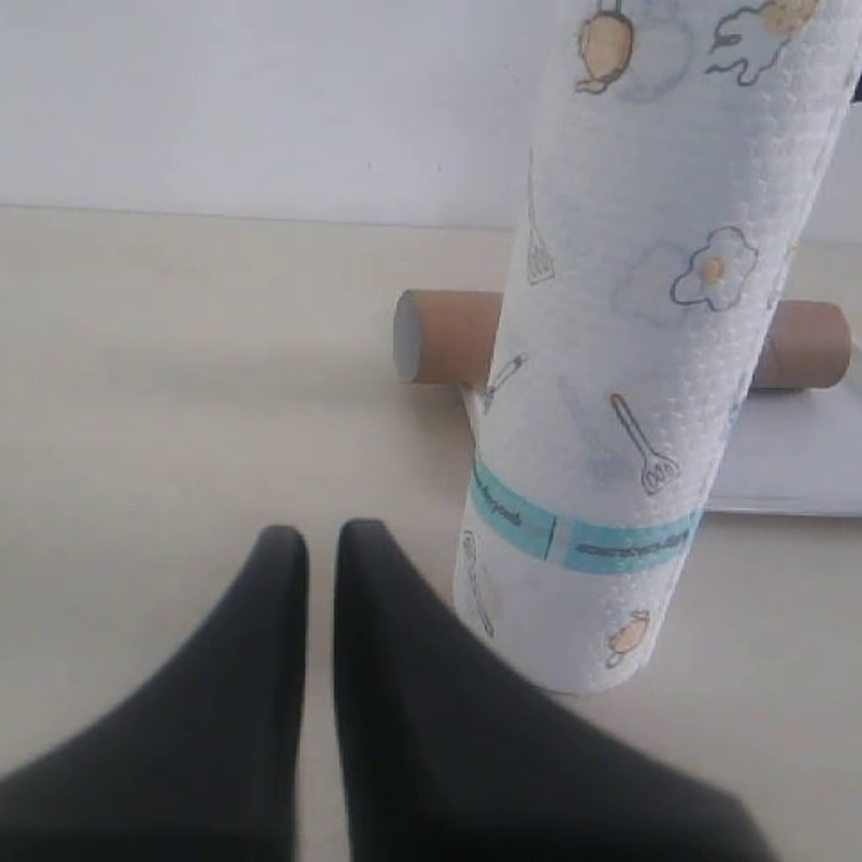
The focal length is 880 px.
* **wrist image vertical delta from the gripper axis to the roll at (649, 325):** 0.2 centimetres up
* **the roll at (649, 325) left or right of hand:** right
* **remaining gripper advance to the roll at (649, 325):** 13.7 centimetres
